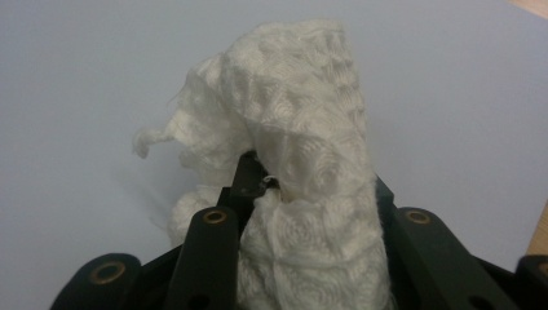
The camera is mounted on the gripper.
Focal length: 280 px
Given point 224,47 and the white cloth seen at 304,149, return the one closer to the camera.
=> the white cloth seen at 304,149
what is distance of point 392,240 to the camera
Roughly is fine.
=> 7 centimetres
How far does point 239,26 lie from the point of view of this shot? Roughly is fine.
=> 25 centimetres
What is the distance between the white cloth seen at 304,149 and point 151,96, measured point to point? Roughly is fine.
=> 18 centimetres
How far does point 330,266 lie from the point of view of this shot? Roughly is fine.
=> 6 centimetres
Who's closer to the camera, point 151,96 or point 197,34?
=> point 151,96
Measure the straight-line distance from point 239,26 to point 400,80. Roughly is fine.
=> 15 centimetres
